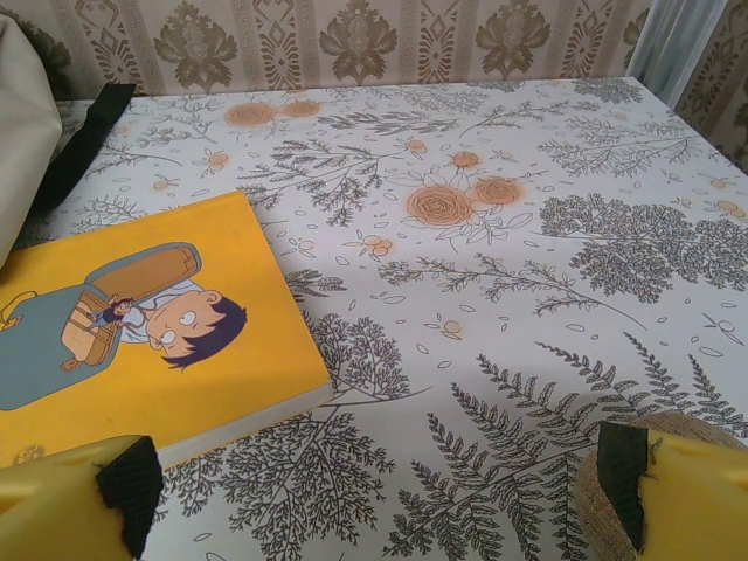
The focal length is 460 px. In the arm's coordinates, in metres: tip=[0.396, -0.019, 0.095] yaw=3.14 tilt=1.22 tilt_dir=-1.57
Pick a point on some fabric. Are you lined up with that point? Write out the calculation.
Fabric: pixel (512, 257)
Spot straight below the gripper: (383, 560)
Offset right in the image ≈ 0.074 m
Offset up in the image ≈ 0.144 m
Image right, in the arm's axes = (cos(yaw), sin(yaw)) = (cos(3.14), sin(3.14)) = (-1.000, 0.002)
Image up, in the arm's axes = (-sin(yaw), cos(yaw)) = (-0.002, -1.000)
Move = offset right · image right + offset up · image up = 0.074 · (-1.000, 0.002) + 0.144 · (-0.002, -1.000) = (-0.074, -0.144) m
Goal = tip + move = (0.396, -0.019) + (-0.074, -0.144) = (0.322, -0.163) m
Distance to move = √((-0.074)² + (-0.144)²) = 0.162 m
Lined up (within 0.02 m)? 0.162 ≥ 0.02, so no
